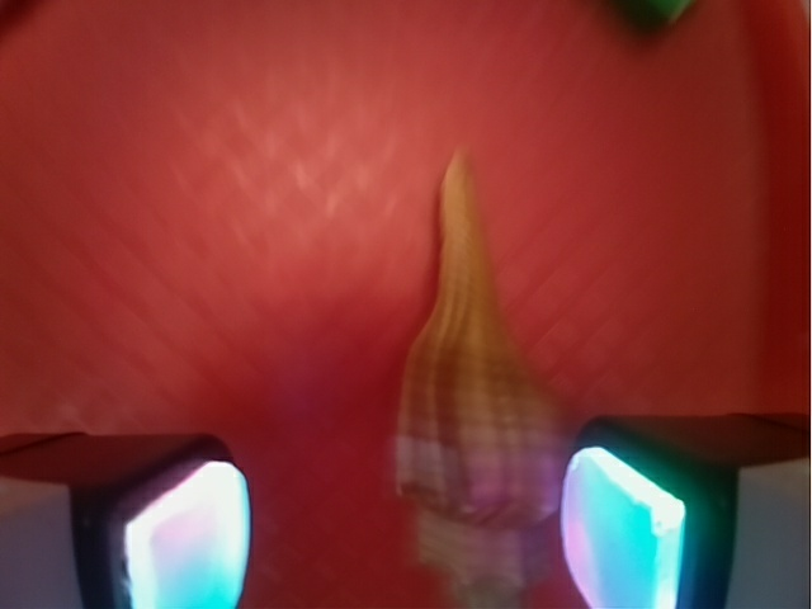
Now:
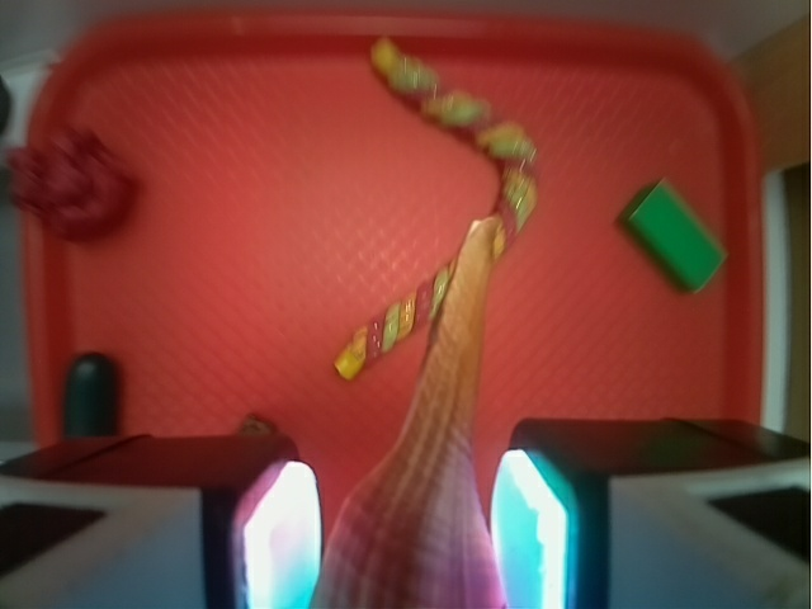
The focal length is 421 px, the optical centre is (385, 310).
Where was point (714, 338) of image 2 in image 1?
[737, 184]
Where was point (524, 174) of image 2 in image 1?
out of view
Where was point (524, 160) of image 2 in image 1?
out of view
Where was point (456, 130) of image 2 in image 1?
out of view
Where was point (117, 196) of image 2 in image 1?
out of view
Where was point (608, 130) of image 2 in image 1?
out of view
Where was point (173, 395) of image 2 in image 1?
out of view
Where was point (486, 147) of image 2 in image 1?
out of view
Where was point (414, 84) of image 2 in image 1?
out of view
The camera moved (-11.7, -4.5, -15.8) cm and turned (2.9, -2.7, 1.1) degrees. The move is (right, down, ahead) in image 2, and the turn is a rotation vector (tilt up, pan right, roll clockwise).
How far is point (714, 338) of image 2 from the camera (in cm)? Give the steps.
Same point in image 1: (737, 184)
Lens distortion: too large to triangulate
Depth by eye ≈ 24.9 cm
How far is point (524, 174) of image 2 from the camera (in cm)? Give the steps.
Same point in image 1: out of view, so can't triangulate
Depth by eye ≈ 22.6 cm
